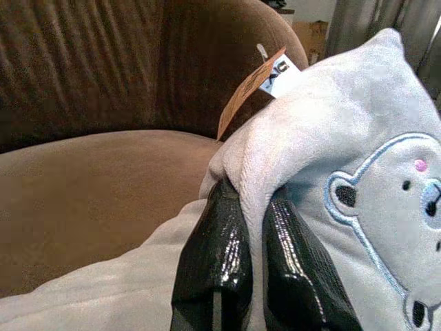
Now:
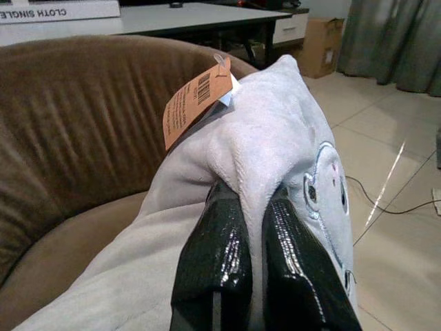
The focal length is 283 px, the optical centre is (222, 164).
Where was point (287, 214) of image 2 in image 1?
on the gripper
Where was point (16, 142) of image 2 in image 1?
out of view
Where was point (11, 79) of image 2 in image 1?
out of view
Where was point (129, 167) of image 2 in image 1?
[82, 92]
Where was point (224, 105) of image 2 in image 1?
moved
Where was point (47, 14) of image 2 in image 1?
out of view
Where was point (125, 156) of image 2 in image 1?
[76, 78]
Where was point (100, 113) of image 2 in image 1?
[45, 16]
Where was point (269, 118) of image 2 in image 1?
moved
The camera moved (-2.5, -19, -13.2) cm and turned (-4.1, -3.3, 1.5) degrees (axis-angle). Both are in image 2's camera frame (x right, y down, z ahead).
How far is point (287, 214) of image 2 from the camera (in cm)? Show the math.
Same point in image 1: it moves with the camera, so can't triangulate
Estimated depth ≈ 6.9 cm
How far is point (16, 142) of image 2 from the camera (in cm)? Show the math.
Same point in image 1: out of view, so can't triangulate
Estimated depth ≈ 57.8 cm
